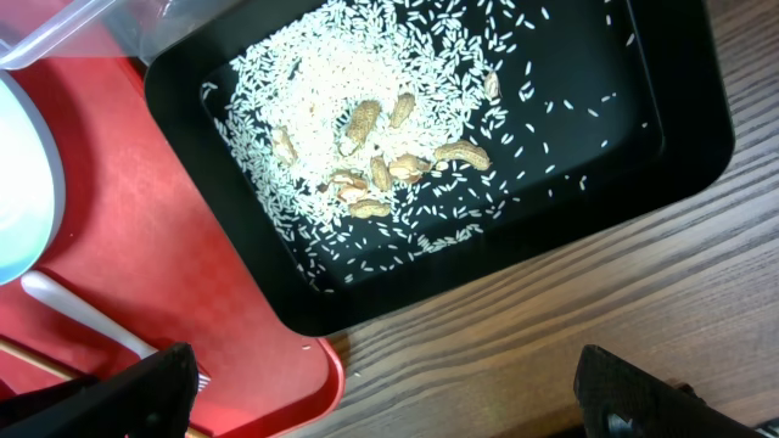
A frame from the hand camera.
**Question:** Check whether the red tray at (141, 254) sits less than 10 centimeters away from the jaw tips.
a) Yes b) No
**Answer:** b

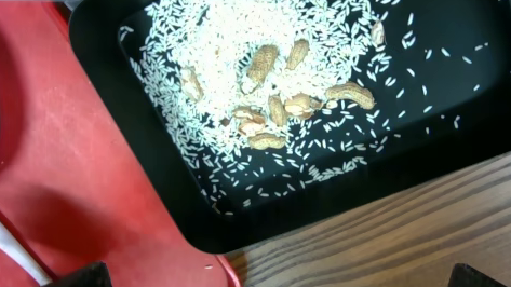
**Question:** Check whether the red tray at (64, 188) sits less than 60 centimeters away from the jaw tips.
a) No b) Yes
**Answer:** b

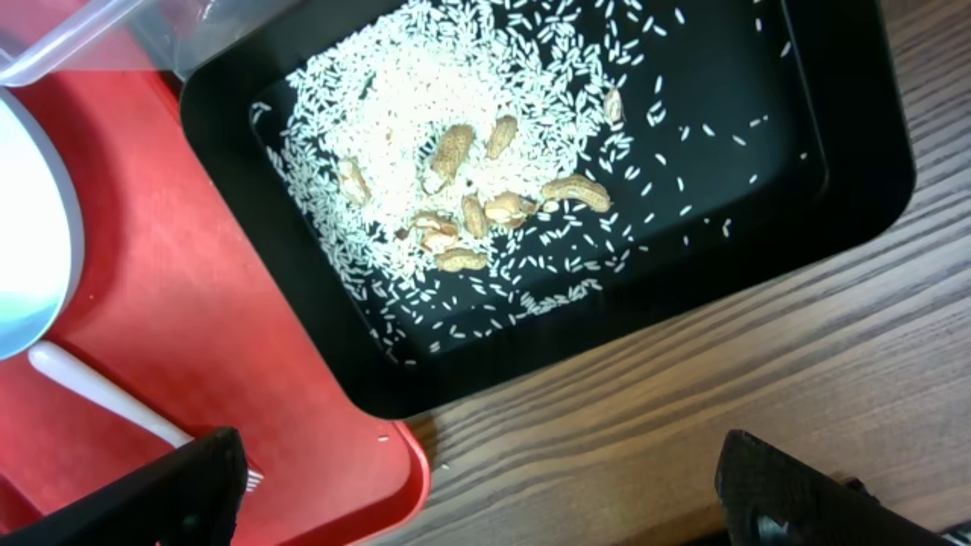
**Question:** Check whether the thin pale handle at (55, 363) sits less than 78 centimeters away from the jaw tips.
a) Yes b) No
**Answer:** a

